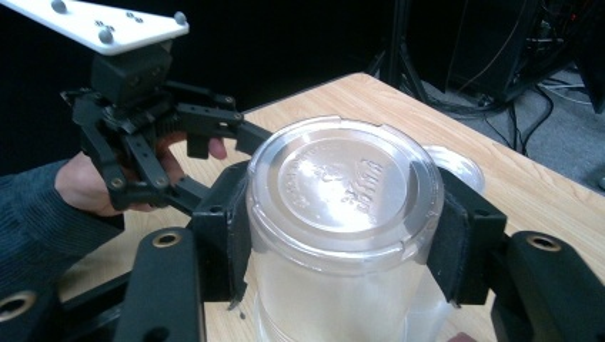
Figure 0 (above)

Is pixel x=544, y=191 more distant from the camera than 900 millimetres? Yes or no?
No.
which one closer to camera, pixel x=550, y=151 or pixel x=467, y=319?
Pixel x=467, y=319.
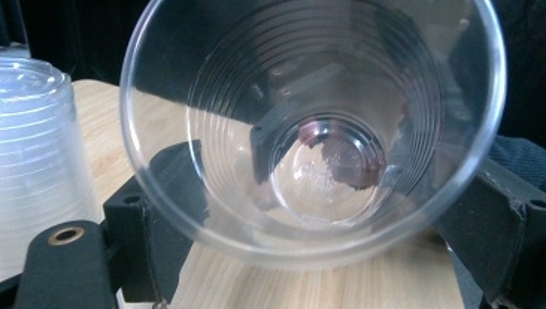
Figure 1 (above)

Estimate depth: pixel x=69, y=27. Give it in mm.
1237 millimetres.
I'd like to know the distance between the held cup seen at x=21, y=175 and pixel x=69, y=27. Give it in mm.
1379 millimetres.
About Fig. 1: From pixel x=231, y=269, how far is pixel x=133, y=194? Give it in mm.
236 millimetres.
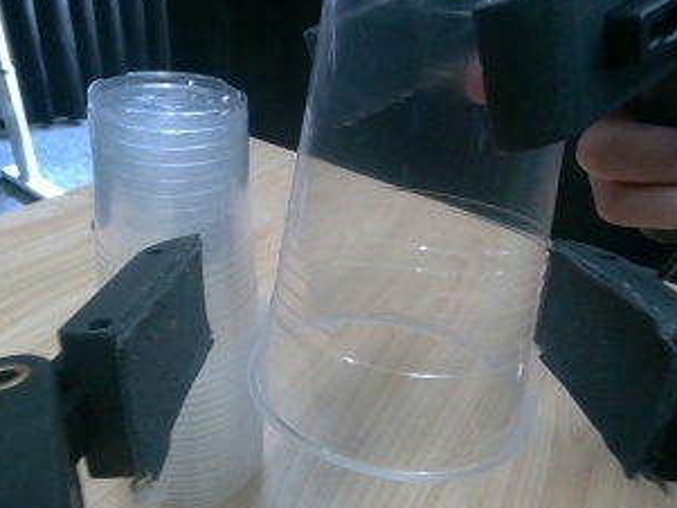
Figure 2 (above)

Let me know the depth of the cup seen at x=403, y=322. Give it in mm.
78 millimetres.
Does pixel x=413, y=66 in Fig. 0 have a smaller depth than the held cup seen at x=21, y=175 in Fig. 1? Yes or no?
No.
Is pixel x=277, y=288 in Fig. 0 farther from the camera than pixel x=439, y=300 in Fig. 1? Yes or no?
No.
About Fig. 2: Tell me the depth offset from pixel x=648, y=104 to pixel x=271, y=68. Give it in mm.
1356 millimetres.
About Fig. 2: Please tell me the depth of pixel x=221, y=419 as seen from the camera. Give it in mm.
201 millimetres.
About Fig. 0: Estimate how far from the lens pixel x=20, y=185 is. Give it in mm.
249 millimetres.
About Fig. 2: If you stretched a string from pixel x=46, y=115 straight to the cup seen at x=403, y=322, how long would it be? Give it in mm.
2415 millimetres.
